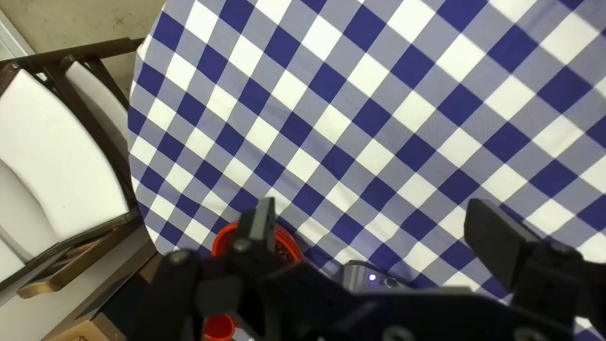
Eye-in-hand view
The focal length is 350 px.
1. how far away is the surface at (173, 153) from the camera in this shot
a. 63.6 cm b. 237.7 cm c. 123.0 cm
a
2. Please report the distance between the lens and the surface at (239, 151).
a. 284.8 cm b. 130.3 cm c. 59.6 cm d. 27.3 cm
c
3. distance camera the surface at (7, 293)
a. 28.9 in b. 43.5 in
b
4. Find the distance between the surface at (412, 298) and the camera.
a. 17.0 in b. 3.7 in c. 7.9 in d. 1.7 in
b
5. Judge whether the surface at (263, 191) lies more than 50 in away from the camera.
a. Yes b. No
b
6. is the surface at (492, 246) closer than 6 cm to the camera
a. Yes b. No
b
